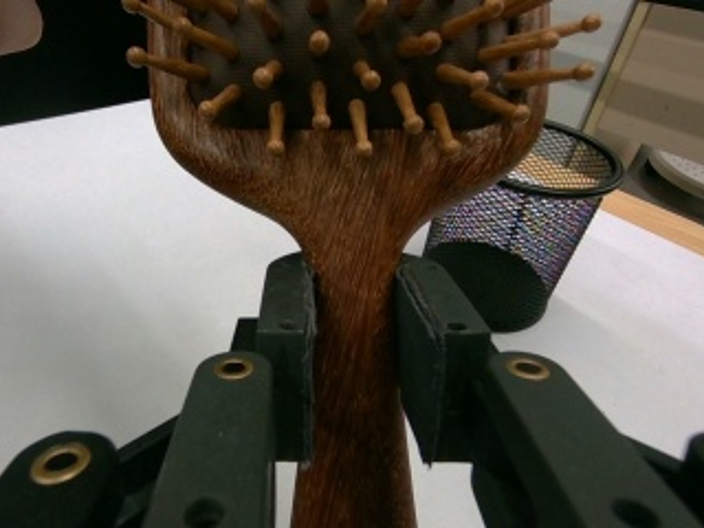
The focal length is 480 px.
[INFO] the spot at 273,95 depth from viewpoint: 0.080m.
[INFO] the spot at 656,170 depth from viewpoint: 1.835m.
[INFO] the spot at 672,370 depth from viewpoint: 0.281m.
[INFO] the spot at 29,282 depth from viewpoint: 0.271m.
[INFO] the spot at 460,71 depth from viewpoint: 0.080m.
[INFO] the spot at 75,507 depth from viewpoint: 0.047m.
